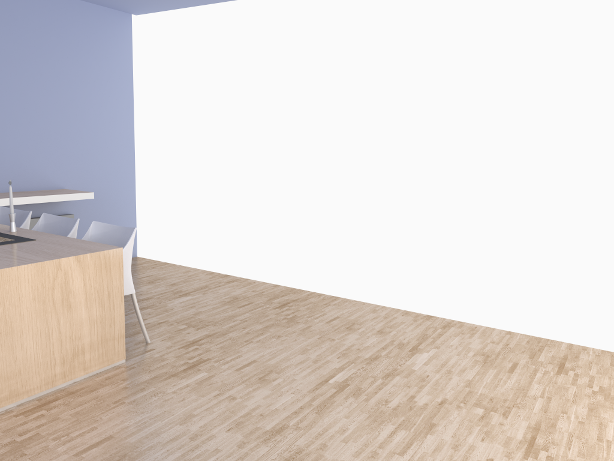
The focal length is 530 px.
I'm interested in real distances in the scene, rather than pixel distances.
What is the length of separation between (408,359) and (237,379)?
1119mm

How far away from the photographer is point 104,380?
301cm

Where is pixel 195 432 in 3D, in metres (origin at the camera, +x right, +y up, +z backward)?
(-0.52, -0.95, -2.51)

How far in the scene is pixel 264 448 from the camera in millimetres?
2394

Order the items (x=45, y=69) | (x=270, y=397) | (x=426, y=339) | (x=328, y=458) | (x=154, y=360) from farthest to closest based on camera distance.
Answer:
1. (x=45, y=69)
2. (x=426, y=339)
3. (x=154, y=360)
4. (x=270, y=397)
5. (x=328, y=458)

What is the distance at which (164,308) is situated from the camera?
433 centimetres

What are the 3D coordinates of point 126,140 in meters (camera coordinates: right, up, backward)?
(-2.01, 1.00, -5.92)

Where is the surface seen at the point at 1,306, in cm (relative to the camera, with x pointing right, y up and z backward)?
(-149, -37, -259)

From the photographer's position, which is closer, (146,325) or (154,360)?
(154,360)

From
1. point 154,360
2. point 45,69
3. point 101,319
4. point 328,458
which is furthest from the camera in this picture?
point 45,69

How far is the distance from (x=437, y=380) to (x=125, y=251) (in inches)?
81.9

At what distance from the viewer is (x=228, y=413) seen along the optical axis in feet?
8.81

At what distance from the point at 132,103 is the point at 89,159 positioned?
33.5 inches

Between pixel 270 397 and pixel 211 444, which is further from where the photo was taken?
pixel 270 397

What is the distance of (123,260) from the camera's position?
3.37 m

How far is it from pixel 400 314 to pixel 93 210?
3.42 metres

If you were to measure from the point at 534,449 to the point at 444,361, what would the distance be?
3.29ft

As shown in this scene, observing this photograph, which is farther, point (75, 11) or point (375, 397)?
point (75, 11)

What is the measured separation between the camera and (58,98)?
519 centimetres

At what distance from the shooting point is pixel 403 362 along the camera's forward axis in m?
3.39

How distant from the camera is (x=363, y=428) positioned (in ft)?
8.49

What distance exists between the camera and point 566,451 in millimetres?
2438

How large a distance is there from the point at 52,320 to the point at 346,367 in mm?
1704
